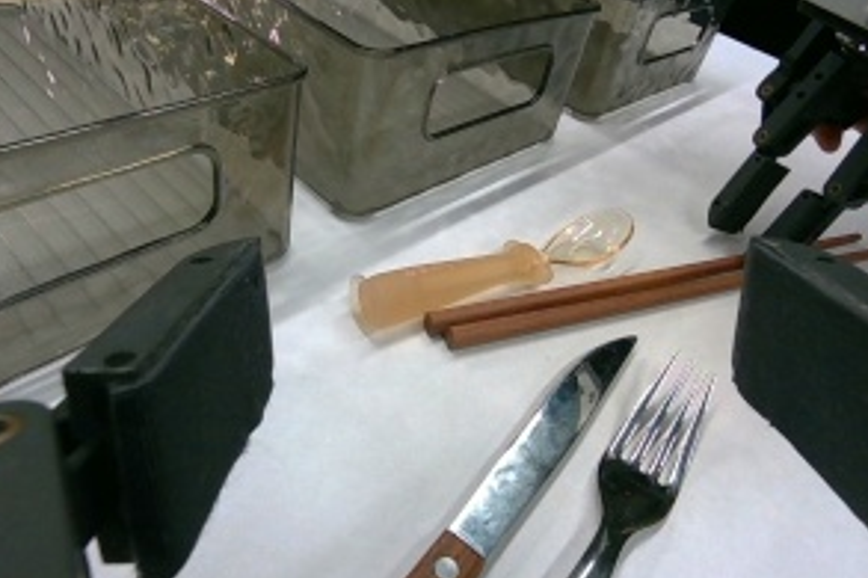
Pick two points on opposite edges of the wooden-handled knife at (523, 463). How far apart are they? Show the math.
Real size ≈ 1.6 cm
Edges: (504, 449), (549, 483)
Apparent size = √((549 − 504)² + (483 − 449)²) = 56 px
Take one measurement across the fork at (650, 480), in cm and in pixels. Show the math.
Real size ≈ 2.4 cm
Edges: (603, 462), (677, 491)
Apparent size = √((677 − 603)² + (491 − 462)²) = 79 px
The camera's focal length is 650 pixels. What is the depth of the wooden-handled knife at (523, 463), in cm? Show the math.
Depth = focal length × real size ÷ apparent size = 650 × 1.6 ÷ 56 = 18.6 cm
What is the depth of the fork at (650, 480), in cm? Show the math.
Depth = focal length × real size ÷ apparent size = 650 × 2.4 ÷ 79 = 19.7 cm
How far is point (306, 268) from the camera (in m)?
0.242
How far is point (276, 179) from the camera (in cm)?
21.8
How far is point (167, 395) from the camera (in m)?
0.066
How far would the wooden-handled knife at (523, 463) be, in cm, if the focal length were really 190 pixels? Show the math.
Depth = focal length × real size ÷ apparent size = 190 × 1.6 ÷ 56 = 5.4 cm
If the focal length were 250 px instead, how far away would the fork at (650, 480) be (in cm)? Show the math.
Depth = focal length × real size ÷ apparent size = 250 × 2.4 ÷ 79 = 7.6 cm
